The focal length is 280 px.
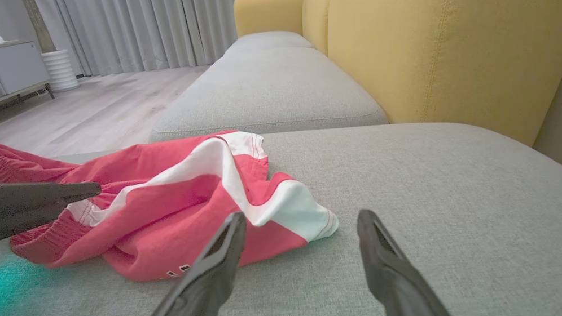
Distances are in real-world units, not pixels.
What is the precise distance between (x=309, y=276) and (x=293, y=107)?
0.495 meters

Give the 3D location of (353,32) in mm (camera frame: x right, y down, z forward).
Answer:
(251, -428, 1007)

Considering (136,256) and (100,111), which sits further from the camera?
(100,111)

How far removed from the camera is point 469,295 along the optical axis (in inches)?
6.38

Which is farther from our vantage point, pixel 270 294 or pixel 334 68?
pixel 334 68

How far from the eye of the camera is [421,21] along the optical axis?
0.546m

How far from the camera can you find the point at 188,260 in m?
0.174

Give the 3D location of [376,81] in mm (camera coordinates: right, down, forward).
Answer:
(258, -203, 768)

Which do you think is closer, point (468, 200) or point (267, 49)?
point (468, 200)

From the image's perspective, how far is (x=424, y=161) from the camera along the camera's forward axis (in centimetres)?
31.7

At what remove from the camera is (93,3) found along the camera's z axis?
3341mm

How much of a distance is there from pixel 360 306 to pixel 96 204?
222 millimetres

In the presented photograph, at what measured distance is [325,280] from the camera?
18.0 cm

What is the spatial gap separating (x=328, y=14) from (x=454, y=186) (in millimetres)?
1470

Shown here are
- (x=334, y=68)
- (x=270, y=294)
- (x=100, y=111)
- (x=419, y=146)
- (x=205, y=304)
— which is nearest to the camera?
(x=205, y=304)

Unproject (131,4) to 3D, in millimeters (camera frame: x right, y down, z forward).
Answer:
(-1642, -1682, 3362)

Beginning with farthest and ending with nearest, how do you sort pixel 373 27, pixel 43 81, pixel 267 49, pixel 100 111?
pixel 43 81, pixel 100 111, pixel 267 49, pixel 373 27

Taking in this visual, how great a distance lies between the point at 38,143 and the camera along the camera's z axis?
1.646m

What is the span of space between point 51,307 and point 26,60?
3086 millimetres

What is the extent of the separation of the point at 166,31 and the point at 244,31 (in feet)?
4.143

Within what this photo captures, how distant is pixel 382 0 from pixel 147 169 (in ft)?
2.382

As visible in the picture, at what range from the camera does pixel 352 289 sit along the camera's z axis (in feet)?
0.568

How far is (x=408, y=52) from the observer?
1.938 ft
